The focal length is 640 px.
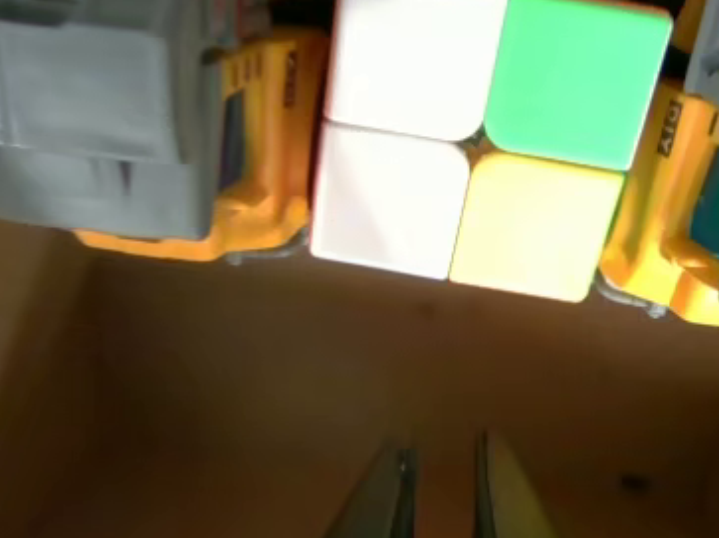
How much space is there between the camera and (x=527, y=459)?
191 millimetres

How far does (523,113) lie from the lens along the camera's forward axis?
97mm

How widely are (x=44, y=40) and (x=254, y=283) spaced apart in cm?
10.4

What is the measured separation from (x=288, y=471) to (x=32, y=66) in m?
0.145

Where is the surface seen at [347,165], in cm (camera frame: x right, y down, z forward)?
(-0.2, -1.7, 10.4)

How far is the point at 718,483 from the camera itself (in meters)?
0.177

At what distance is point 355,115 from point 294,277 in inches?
3.07

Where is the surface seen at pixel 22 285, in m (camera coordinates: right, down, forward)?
(-0.072, 0.003, 0.146)

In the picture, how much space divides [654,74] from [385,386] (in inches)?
4.65

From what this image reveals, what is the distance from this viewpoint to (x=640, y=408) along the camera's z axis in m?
0.178

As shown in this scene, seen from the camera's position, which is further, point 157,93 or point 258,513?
point 258,513

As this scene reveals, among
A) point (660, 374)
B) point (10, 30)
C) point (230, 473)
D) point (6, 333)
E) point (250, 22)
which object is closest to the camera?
point (10, 30)

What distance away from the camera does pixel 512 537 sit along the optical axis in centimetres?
6.4

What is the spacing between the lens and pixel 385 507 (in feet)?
0.238

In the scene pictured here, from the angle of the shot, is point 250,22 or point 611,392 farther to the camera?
point 611,392

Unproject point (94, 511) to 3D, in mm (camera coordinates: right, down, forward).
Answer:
(-68, 63, 178)

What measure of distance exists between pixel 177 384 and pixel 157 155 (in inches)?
4.89

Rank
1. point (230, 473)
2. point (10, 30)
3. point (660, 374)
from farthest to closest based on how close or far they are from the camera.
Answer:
point (230, 473), point (660, 374), point (10, 30)

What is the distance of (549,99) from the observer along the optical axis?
9.6 cm

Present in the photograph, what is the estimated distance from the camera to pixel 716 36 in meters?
0.091

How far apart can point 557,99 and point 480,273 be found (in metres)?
0.033

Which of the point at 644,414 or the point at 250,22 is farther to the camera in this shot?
the point at 644,414

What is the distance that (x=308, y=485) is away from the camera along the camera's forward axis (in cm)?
19.0
